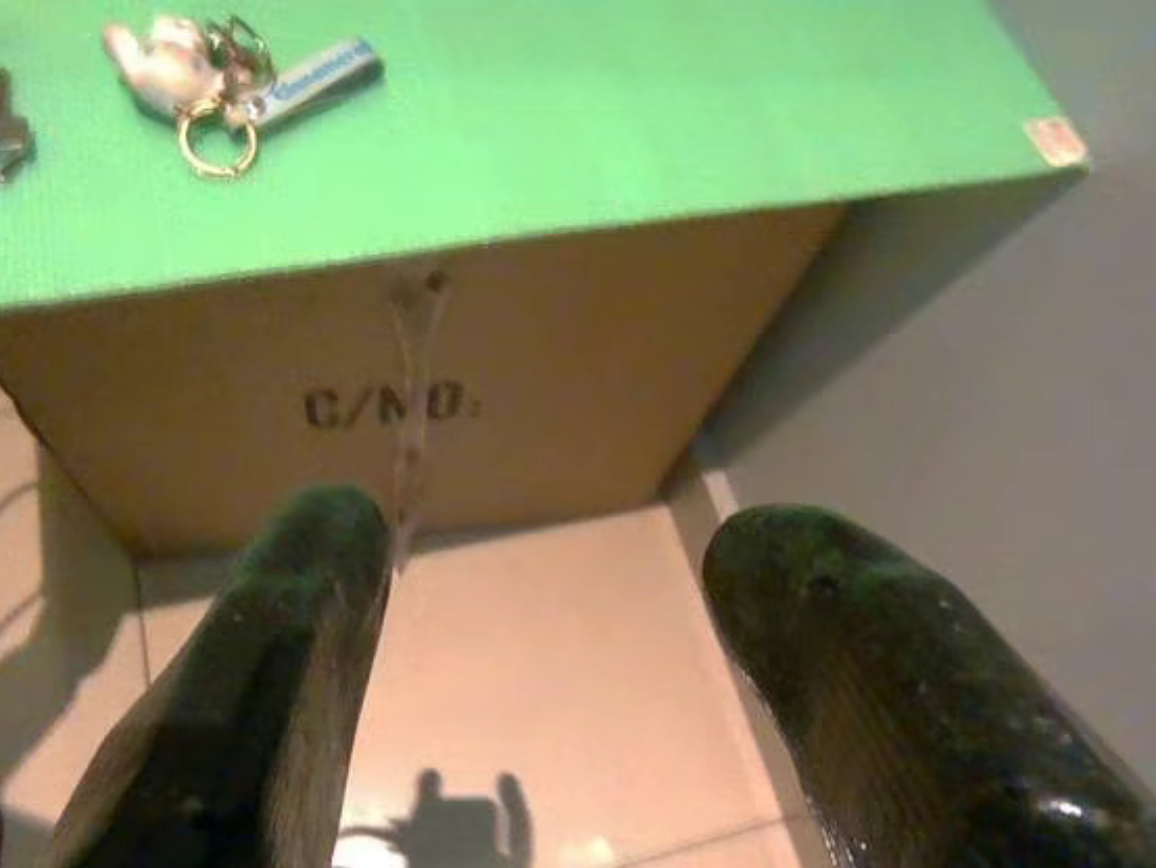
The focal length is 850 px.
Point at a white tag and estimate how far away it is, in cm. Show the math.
Position in the image: (347, 63)
Endpoints: (229, 124), (374, 52)
Size in pixels = sqrt((374 - 229)**2 + (124 - 52)**2) = 162 px
Real size ~ 6.4 cm
Depth = focal length * real size / size in pixels = 850 * 6.4 / 162 = 33.6 cm
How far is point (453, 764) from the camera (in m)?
0.70
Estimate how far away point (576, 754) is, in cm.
70.7
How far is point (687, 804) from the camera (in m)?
0.70
